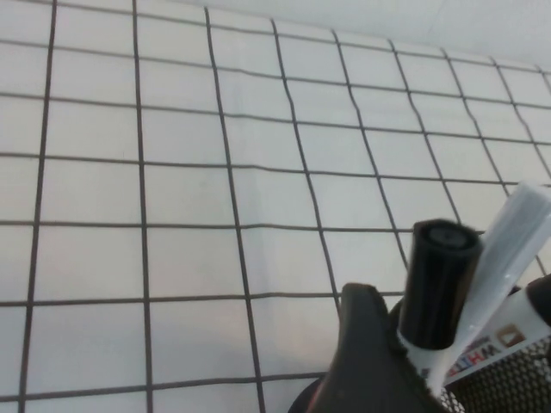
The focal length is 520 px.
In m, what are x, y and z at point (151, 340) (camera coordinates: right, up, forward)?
(-0.051, -0.055, 0.227)

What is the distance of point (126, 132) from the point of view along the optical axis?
0.940ft

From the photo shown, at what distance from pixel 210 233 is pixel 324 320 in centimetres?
7.2

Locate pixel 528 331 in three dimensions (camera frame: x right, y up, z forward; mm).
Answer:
(77, -35, 156)

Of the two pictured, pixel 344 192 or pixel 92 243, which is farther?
pixel 344 192

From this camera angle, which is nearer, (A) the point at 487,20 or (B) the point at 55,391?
(B) the point at 55,391

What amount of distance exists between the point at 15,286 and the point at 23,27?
167 mm

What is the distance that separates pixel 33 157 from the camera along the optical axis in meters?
0.261

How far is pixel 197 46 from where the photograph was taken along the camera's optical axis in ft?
1.121

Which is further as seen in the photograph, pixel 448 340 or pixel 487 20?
pixel 487 20

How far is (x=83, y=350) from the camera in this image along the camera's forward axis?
8.53 inches

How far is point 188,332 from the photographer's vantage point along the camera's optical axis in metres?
0.233

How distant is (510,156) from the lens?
14.67 inches

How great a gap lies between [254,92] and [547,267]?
21.1 cm

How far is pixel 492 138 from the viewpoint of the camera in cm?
37.7

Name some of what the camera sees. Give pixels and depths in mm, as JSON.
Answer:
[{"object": "black-capped marker", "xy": [436, 284], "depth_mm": 122}]

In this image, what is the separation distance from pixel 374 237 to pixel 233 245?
0.273 ft

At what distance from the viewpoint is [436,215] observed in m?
0.320
